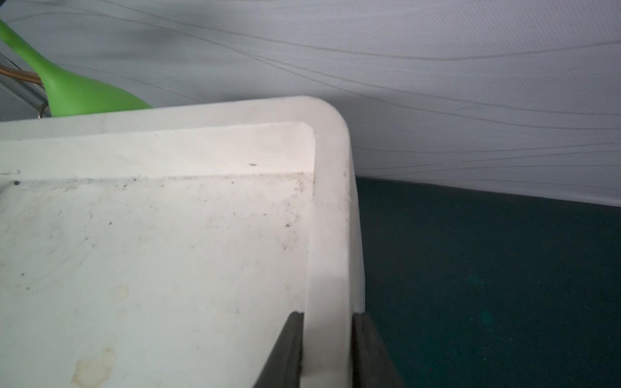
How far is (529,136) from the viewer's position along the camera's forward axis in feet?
0.94

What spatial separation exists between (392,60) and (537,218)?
12.21 inches

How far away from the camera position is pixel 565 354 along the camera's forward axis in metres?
0.26

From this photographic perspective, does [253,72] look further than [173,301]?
Yes

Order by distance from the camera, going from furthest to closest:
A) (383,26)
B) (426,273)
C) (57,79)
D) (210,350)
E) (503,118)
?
(426,273) → (503,118) → (383,26) → (57,79) → (210,350)

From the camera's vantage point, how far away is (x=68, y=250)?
15.1 cm

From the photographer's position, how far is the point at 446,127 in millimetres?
319

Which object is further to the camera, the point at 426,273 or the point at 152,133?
the point at 426,273

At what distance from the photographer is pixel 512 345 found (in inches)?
10.61

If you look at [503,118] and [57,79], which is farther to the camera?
[503,118]

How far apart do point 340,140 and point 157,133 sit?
10.2cm

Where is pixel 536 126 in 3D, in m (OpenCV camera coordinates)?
(0.275, -0.076, 0.274)

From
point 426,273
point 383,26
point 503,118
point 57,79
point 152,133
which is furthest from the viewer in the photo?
point 426,273

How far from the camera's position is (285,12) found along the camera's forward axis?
0.27 m

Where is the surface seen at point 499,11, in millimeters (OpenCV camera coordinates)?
(173, -156, 208)

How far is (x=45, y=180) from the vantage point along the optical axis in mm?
177

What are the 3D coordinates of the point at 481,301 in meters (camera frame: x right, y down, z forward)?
(0.226, 0.132, 0.299)

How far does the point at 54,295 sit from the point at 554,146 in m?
0.49

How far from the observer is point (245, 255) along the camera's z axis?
12.8cm

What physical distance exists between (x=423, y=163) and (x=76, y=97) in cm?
41.3

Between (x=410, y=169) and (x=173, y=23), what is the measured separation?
1.355 ft

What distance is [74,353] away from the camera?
12.1cm

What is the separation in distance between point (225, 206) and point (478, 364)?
333mm
